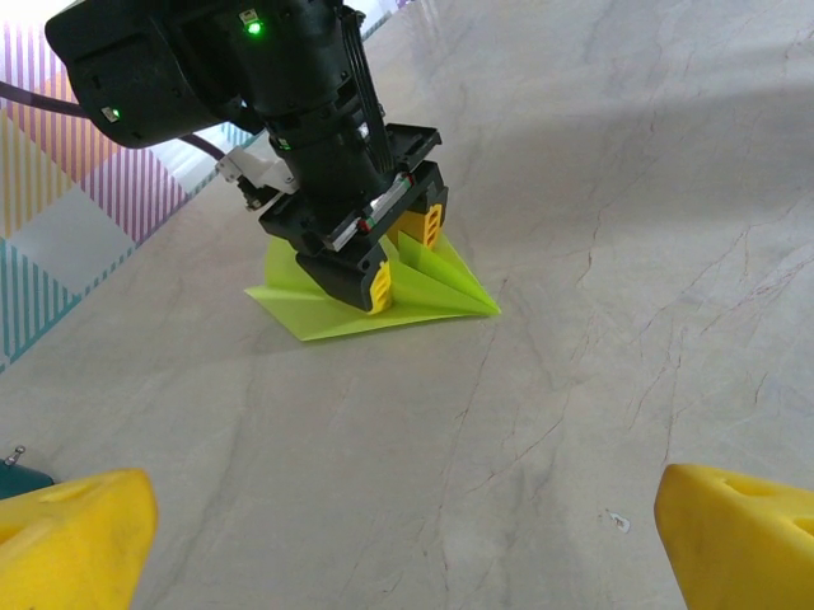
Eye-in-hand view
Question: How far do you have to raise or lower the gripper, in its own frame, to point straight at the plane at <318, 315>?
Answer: 9.2 cm down

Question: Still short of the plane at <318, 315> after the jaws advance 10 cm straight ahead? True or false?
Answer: true

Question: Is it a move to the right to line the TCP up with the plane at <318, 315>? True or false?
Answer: false

